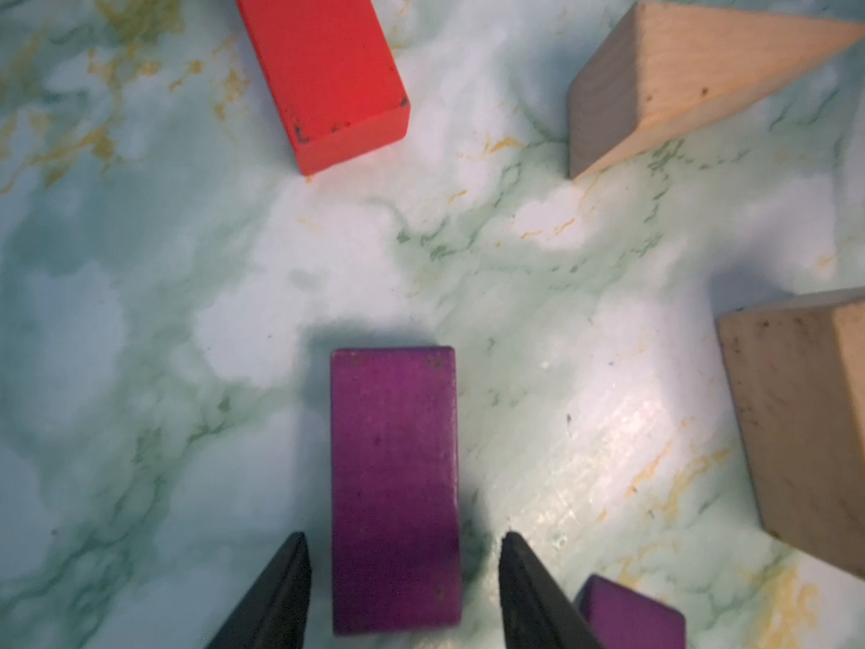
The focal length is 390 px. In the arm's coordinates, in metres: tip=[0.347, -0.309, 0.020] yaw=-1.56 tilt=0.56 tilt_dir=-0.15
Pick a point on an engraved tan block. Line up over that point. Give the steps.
Engraved tan block: at (833, 360)
Going straight down, the gripper lands at: (397, 552)
Error right in the image ≈ 0.096 m
Error up in the image ≈ 0.042 m
Image right, in the arm's axes = (cos(yaw), sin(yaw)) = (cos(-1.56), sin(-1.56)) = (0.011, -1.000)
Image up, in the arm's axes = (-sin(yaw), cos(yaw)) = (1.000, 0.011)
Move = error right × image right + error up × image up = 0.096 × (0.011, -1.000) + 0.042 × (1.000, 0.011) = (0.043, -0.096) m
Goal = tip + move = (0.347, -0.309) + (0.043, -0.096) = (0.390, -0.405) m
Distance to move = √(0.043² + (-0.096)²) = 0.105 m
Lined up to begin with (within 0.02 m)? 0.105 ≥ 0.02, so no
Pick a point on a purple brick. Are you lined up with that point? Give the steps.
Purple brick: at (396, 521)
Going straight down, the gripper lands at: (397, 552)
Error right in the image ≈ -0.001 m
Error up in the image ≈ 0.009 m
Image right, in the arm's axes = (cos(yaw), sin(yaw)) = (cos(-1.56), sin(-1.56)) = (0.011, -1.000)
Image up, in the arm's axes = (-sin(yaw), cos(yaw)) = (1.000, 0.011)
Move = error right × image right + error up × image up = -0.001 × (0.011, -1.000) + 0.009 × (1.000, 0.011) = (0.009, 0.001) m
Goal = tip + move = (0.347, -0.309) + (0.009, 0.001) = (0.356, -0.308) m
Distance to move = √(0.009² + 0.001²) = 0.009 m
Lined up (within 0.02 m)? 0.009 < 0.02, so yes
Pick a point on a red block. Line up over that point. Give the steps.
Red block: at (325, 57)
Going straight down, the gripper lands at: (397, 552)
Error right in the image ≈ -0.018 m
Error up in the image ≈ 0.108 m
Image right, in the arm's axes = (cos(yaw), sin(yaw)) = (cos(-1.56), sin(-1.56)) = (0.011, -1.000)
Image up, in the arm's axes = (-sin(yaw), cos(yaw)) = (1.000, 0.011)
Move = error right × image right + error up × image up = -0.018 × (0.011, -1.000) + 0.108 × (1.000, 0.011) = (0.108, 0.019) m
Goal = tip + move = (0.347, -0.309) + (0.108, 0.019) = (0.455, -0.290) m
Distance to move = √(0.108² + 0.019²) = 0.110 m
Lined up to begin with (within 0.02 m)? 0.110 ≥ 0.02, so no
